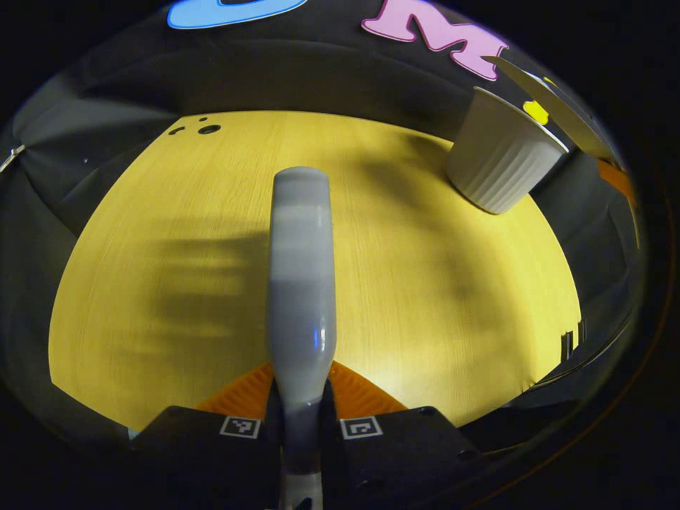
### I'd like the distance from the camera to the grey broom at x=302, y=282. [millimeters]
Roughly 99 millimeters.

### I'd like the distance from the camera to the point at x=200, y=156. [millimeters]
Roughly 268 millimeters.

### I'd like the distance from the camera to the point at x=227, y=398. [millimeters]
Roughly 76 millimeters.

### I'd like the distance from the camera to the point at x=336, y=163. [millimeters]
Roughly 308 millimeters.

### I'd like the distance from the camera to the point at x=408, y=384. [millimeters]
Roughly 170 millimeters.

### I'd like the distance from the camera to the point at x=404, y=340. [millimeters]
Roughly 194 millimeters.

